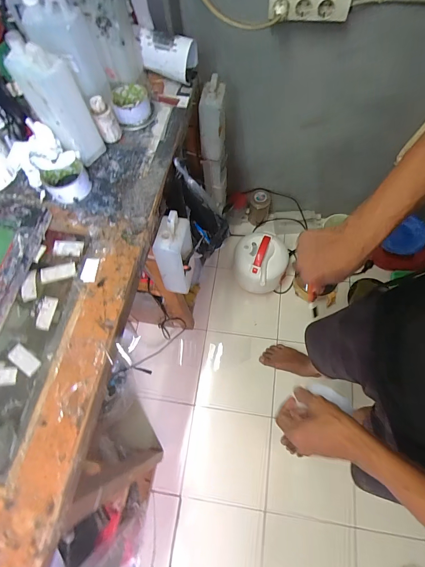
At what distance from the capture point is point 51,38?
1.810 feet

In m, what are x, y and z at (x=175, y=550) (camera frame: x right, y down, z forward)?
(-0.121, 0.879, 1.050)

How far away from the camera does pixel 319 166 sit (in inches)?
48.02

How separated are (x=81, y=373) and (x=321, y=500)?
1.021 m

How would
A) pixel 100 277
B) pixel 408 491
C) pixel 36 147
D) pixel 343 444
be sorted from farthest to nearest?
pixel 36 147
pixel 100 277
pixel 343 444
pixel 408 491

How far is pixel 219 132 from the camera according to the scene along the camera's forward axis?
873 millimetres

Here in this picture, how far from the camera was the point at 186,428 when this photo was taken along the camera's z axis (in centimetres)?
119.2

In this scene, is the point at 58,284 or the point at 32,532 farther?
the point at 58,284

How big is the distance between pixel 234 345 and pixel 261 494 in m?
0.526

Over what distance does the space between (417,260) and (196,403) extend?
1.105 meters

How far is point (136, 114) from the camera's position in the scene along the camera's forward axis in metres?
0.666

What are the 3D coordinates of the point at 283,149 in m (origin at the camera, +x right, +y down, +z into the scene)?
(0.265, -0.503, 1.156)

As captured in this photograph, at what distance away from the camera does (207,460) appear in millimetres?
1151

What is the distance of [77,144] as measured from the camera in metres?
0.604

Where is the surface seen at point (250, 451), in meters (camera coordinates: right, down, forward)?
(0.142, 0.620, 1.160)

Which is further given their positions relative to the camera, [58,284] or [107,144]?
[107,144]

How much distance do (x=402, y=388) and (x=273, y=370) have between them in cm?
90.5

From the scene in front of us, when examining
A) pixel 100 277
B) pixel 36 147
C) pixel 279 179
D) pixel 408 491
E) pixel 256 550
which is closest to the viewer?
pixel 408 491

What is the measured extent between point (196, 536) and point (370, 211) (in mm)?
1173

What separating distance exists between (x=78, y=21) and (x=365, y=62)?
28.76 inches

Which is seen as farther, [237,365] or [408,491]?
[237,365]

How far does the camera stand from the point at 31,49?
480 millimetres

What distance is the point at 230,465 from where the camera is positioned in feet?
3.760
